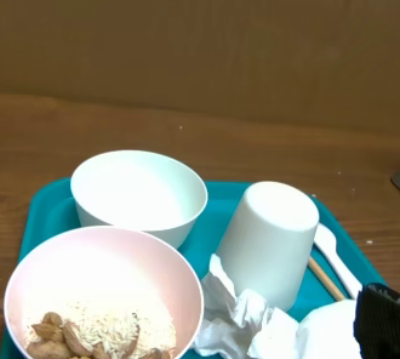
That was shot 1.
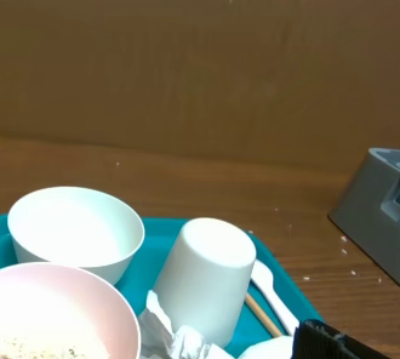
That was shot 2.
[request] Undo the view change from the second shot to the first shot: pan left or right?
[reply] right
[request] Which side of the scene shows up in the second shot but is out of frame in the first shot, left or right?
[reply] right
